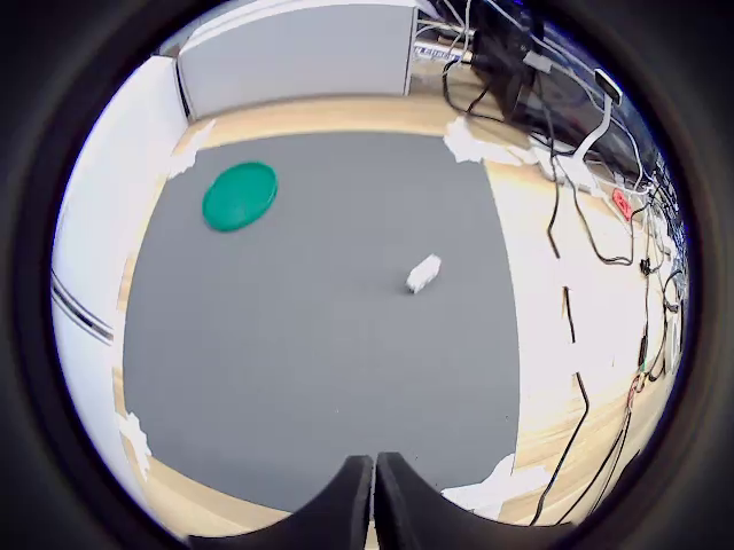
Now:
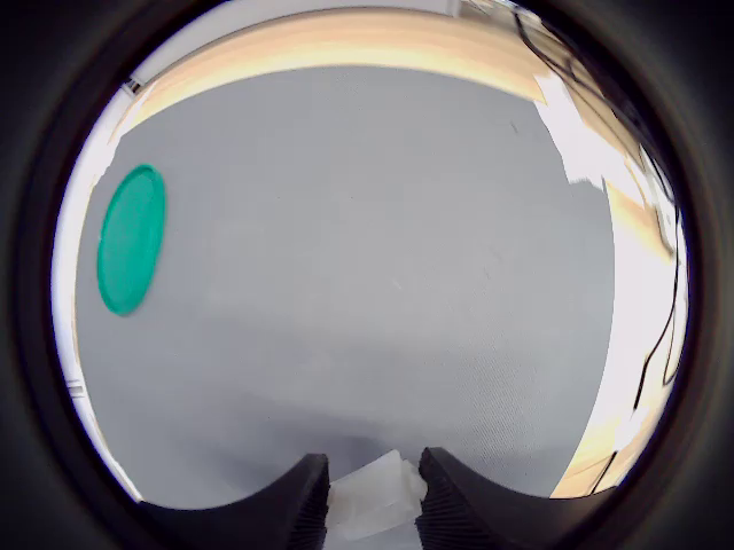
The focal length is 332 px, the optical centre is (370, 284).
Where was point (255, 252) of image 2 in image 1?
[332, 191]
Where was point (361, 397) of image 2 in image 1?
[383, 234]
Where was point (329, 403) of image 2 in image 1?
[370, 238]
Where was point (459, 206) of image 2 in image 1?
[409, 172]
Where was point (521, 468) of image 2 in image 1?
[473, 273]
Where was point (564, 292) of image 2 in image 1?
[460, 196]
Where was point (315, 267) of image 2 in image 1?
[359, 193]
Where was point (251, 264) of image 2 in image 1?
[331, 194]
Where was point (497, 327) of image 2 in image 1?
[432, 207]
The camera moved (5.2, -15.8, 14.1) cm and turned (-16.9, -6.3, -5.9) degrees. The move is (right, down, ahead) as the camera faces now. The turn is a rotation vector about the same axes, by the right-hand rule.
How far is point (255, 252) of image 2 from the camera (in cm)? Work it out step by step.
Same point in image 1: (332, 191)
Lens distortion: too large to triangulate
Estimated depth ≈ 11.6 cm
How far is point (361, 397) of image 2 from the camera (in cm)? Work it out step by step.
Same point in image 1: (383, 234)
Lens distortion: too large to triangulate
Estimated depth ≈ 11.0 cm
